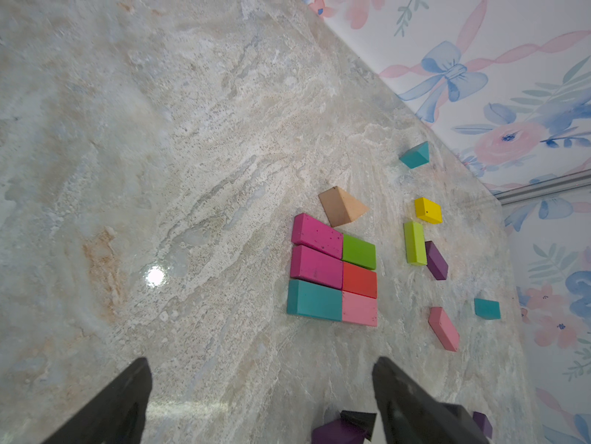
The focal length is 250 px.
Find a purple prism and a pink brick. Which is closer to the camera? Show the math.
Purple prism: at (437, 265), depth ≈ 39.5 cm
Pink brick: at (314, 235), depth ≈ 25.4 cm
Compare the depths: 25.4 < 39.5
Closer: pink brick
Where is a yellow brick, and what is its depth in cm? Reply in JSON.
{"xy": [427, 208], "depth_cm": 41.2}
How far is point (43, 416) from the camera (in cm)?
13.4
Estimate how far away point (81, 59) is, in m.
0.181
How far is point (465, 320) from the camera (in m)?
0.442
